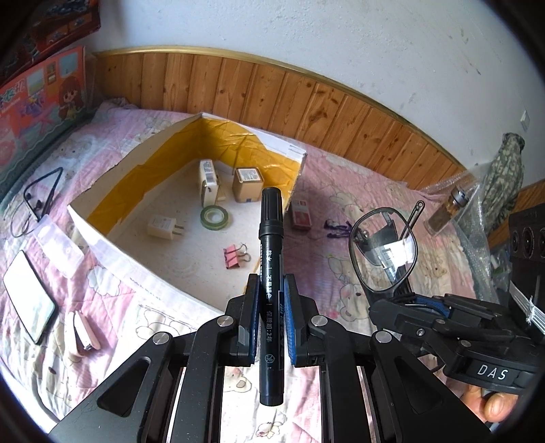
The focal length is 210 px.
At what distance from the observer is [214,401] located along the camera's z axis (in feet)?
0.143

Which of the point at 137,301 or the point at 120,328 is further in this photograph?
the point at 137,301

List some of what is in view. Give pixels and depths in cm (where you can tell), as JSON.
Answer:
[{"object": "red packet", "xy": [300, 214], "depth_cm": 39.9}, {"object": "open cardboard box", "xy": [112, 190], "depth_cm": 22.8}, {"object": "phone", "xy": [29, 296]}, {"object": "black marker", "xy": [270, 238], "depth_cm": 12.2}]

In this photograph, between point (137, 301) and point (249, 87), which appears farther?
point (249, 87)

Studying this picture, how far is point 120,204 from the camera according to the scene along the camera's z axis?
0.255 m

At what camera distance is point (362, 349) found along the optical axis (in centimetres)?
6.6

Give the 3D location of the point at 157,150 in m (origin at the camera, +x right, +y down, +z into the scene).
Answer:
(-0.183, -0.124, 0.294)

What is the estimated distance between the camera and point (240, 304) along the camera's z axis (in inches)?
3.76

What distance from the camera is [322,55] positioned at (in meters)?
0.423

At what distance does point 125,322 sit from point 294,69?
660 mm

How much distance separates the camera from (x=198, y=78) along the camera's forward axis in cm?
48.5

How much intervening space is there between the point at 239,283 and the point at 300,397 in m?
0.186

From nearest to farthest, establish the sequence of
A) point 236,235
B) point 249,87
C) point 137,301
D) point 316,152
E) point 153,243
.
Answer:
1. point 137,301
2. point 153,243
3. point 236,235
4. point 249,87
5. point 316,152

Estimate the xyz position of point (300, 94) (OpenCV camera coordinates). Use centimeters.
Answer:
(8.9, -37.7, 52.0)

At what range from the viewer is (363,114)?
1.763ft

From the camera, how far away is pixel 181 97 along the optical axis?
53.1 cm

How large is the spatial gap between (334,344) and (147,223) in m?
0.333

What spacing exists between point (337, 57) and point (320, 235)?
49.2cm
